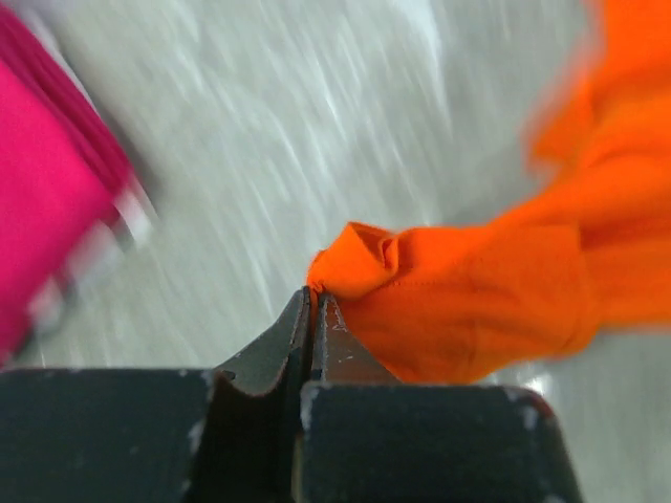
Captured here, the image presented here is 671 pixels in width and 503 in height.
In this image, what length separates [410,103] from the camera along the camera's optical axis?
0.263 m

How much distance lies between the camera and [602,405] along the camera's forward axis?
227 millimetres

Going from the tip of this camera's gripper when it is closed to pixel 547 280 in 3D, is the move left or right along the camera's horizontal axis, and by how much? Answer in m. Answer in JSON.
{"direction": "right", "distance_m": 0.108}

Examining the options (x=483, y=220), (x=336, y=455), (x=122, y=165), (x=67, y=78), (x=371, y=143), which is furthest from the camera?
(x=67, y=78)

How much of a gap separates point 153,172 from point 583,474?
0.357 metres

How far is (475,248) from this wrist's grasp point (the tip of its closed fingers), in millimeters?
84

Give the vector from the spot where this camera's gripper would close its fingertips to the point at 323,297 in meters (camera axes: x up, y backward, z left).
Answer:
(0.004, 0.014, -0.002)

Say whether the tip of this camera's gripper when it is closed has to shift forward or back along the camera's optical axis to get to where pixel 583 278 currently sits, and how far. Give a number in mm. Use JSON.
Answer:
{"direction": "forward", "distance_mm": 45}

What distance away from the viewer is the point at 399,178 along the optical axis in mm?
265

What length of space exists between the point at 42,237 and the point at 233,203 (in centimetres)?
13.2

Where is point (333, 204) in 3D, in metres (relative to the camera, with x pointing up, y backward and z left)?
(0.033, -0.279, 0.000)

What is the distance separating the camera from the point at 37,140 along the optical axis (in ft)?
0.929

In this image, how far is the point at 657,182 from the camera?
0.178m

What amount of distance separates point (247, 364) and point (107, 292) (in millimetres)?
310

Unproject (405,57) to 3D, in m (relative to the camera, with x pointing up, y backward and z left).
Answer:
(0.128, -0.265, -0.046)

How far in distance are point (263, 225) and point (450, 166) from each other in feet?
0.439

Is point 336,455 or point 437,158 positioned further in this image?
point 437,158

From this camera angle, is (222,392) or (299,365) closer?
(222,392)

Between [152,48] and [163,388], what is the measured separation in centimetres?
37.0

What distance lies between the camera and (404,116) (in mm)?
264

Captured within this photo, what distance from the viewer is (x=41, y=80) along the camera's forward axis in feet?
0.992

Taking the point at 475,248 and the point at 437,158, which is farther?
the point at 437,158

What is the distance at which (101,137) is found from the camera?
30.5 cm

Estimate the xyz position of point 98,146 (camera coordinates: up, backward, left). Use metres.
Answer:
(0.079, -0.296, 0.172)

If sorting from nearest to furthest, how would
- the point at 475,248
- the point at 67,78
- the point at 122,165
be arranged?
the point at 475,248 < the point at 122,165 < the point at 67,78

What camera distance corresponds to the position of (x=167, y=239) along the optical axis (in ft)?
1.055

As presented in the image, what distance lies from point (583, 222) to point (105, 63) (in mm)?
378
